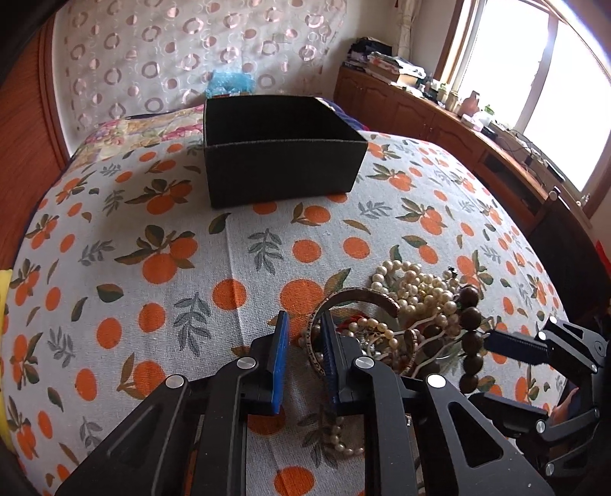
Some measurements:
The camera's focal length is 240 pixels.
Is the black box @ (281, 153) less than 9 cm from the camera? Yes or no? No.
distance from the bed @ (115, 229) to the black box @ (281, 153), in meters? 0.149
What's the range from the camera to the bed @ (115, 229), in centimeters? 14.7
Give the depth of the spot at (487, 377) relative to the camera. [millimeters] 124
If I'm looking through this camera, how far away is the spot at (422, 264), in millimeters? 178
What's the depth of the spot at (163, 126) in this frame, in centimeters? 84.1
